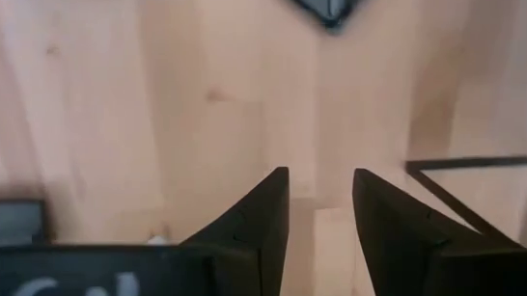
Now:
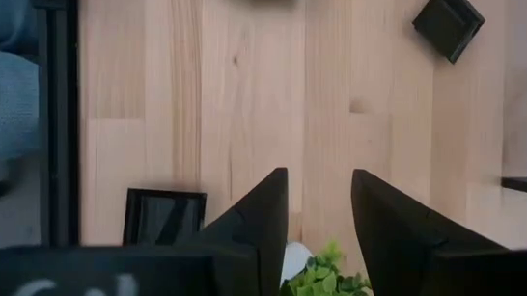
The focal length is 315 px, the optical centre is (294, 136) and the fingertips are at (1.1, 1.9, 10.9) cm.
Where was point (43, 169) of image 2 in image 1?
out of view
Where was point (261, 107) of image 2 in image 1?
[97, 101]
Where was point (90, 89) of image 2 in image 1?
out of view
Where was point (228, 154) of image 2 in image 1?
[69, 155]
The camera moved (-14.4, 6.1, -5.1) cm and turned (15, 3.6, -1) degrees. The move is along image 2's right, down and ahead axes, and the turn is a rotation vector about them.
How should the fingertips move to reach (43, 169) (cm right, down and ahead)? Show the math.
In image 1: out of view, so can't triangulate
Depth ≈ 25.0 cm
Right of the camera ≈ -20.1 cm
Down from the camera ≈ 2.7 cm
From the fingertips = (right, down, depth) - fingertips = (-20.1, 2.7, 25.0) - (1.1, 1.9, 10.9) = (-21.2, 0.8, 14.1) cm
Would closing now pinch that exact spot? no
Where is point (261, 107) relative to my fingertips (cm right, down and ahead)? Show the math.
In image 1: (97, 101)
Lens distortion: small
Corrected for the turn = (97, 101) rotated by (-15, -3.6, 1) degrees = (67, 180)
Disparity in x = 67 - 261 = -194 px
Pixels from centre = 67 - 294 = -227 px
Depth = (focal length × move right - pixels from centre × move ahead) / disparity = (315 × (-14.4) - (-227) × (-5.1)) / (-194) = (-4536 - 1157.7) / (-194) = -5693.7 / (-194) = 29.3 cm
Right of the camera = (x - centre x) × depth / focal length = (261 - 294) × 29.3 / 315 = -3.1 cm
Down from the camera = (y - centre y) × depth / focal length = (107 - 136) × 29.3 / 315 = -2.7 cm
From the fingertips = (right, down, depth) - fingertips = (-3.1, -2.7, 29.3) - (1.1, 1.9, 10.9) = (-4.2, -4.6, 18.4) cm
Would closing now pinch that exact spot? no
